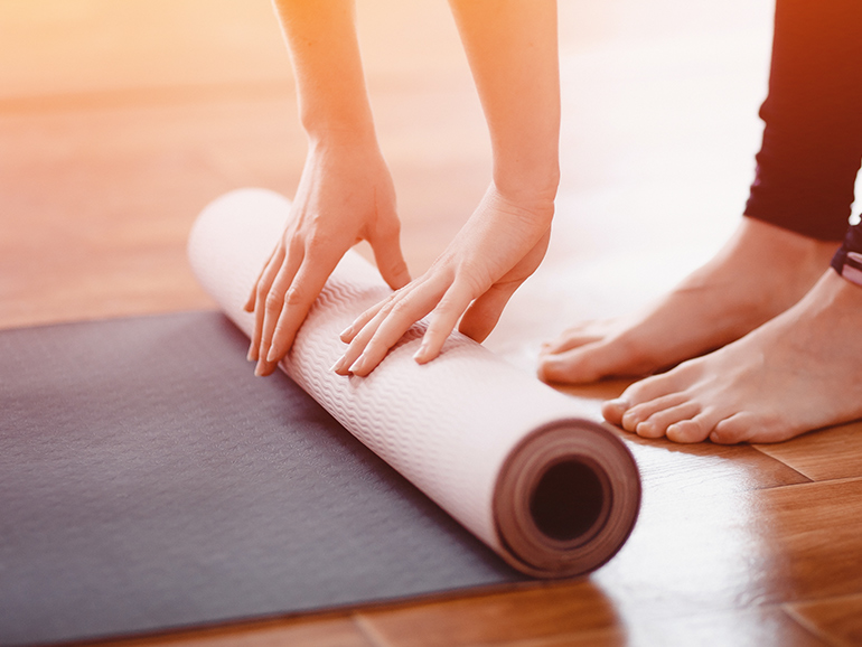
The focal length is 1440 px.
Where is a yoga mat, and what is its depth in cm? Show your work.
Location: (441, 411)
Edges: (196, 223), (619, 545)
Size in the image = √((619 − 196)² + (545 − 223)²) = 532 px
Physical size ≈ 38.0 cm
Distance = focal length × physical size ÷ size in the image = 1440 × 38.0 ÷ 532 = 102.9 cm
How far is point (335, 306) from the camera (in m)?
1.232
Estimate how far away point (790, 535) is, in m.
1.051
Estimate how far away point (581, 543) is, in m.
0.998
